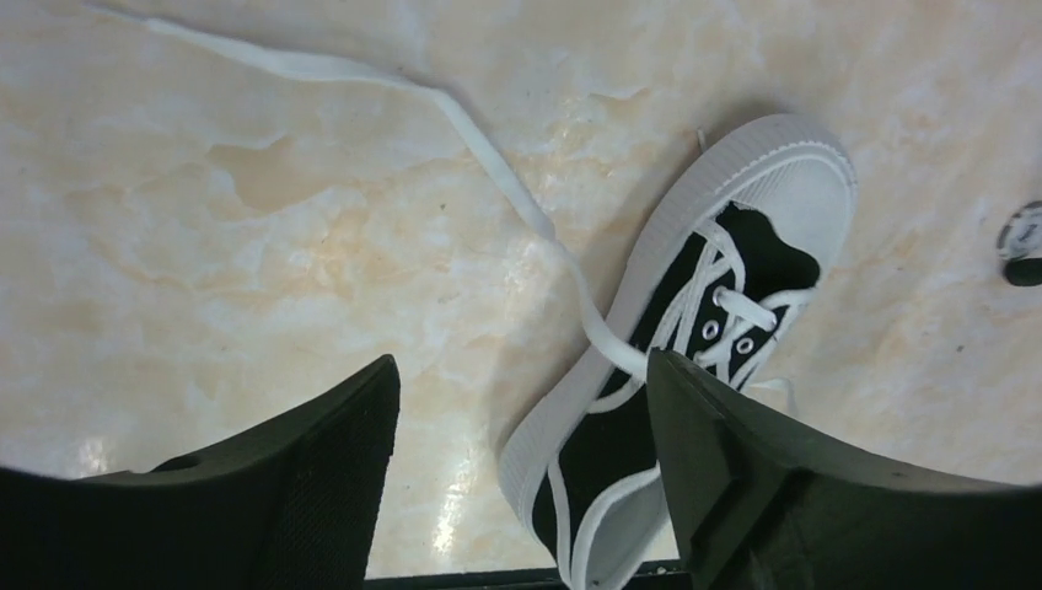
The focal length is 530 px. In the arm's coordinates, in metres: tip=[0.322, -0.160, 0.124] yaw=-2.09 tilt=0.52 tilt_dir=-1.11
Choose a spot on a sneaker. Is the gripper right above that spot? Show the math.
Sneaker: pixel (740, 242)
Going straight down, the gripper lands at: (459, 241)
Error right in the image ≈ 0.115 m
Error up in the image ≈ 0.004 m
Image right, in the arm's axes = (cos(yaw), sin(yaw)) = (cos(-2.09), sin(-2.09)) = (-0.496, -0.868)
Image up, in the arm's axes = (-sin(yaw), cos(yaw)) = (0.868, -0.496)
Move = error right × image right + error up × image up = 0.115 × (-0.496, -0.868) + 0.004 × (0.868, -0.496) = (-0.054, -0.102) m
Target = tip + move = (0.322, -0.160) + (-0.054, -0.102) = (0.268, -0.262) m
Length of the move = √((-0.054)² + (-0.102)²) = 0.115 m
Lined up (within 0.02 m)? 0.115 ≥ 0.02, so no
